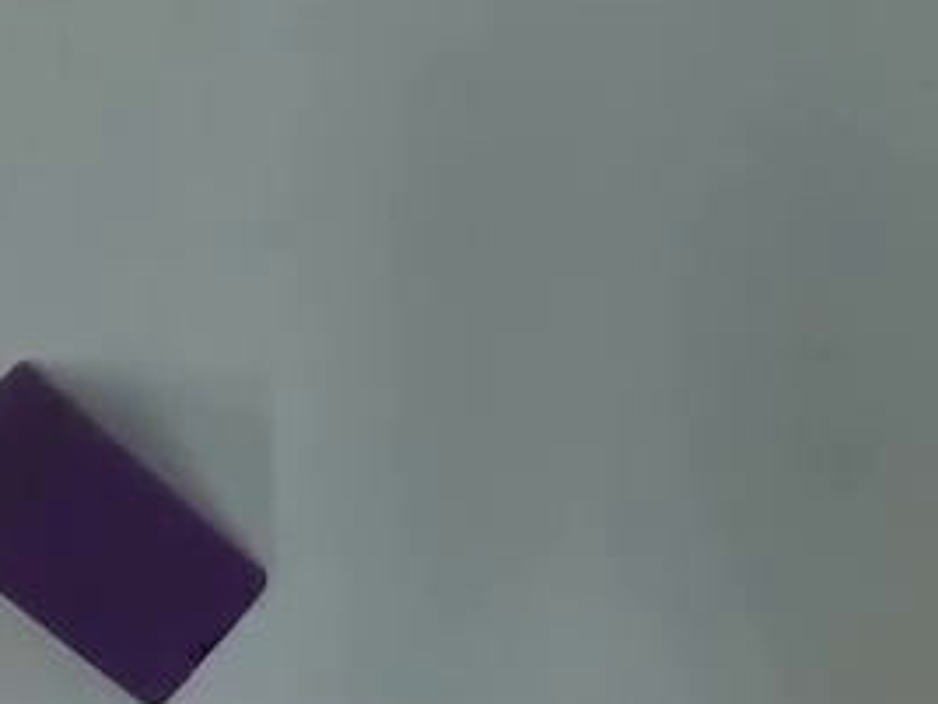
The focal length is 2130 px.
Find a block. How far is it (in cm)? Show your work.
Pixel: (64, 523)
Endpoints: (22, 608), (146, 466)
Size in the image = sqrt((146 - 22)^2 + (608 - 466)^2) = 189 px
True size: about 3.1 cm
Depth = focal length * true size / size in the image = 2130 * 3.1 / 189 = 34.9 cm
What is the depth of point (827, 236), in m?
0.373
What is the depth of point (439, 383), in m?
0.369
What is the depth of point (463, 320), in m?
0.372
